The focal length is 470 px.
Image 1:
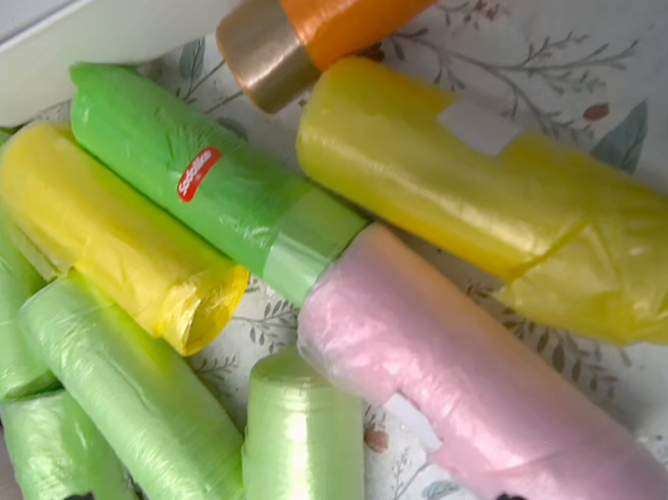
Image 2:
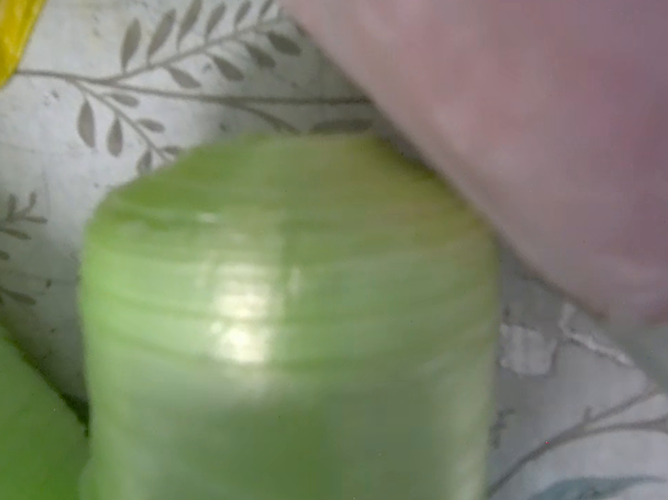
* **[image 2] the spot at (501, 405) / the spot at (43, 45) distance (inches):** 4.0
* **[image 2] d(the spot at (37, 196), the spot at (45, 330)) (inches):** 1.0
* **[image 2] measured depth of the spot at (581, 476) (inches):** 3.7
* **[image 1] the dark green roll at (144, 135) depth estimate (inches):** 7.9
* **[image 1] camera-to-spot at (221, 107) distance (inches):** 9.3
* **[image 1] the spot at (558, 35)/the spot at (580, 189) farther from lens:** spot at (558, 35)
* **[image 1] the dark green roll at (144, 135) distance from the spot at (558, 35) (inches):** 6.9
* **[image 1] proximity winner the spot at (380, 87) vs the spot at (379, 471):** spot at (380, 87)
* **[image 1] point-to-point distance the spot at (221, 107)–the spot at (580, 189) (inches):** 6.5
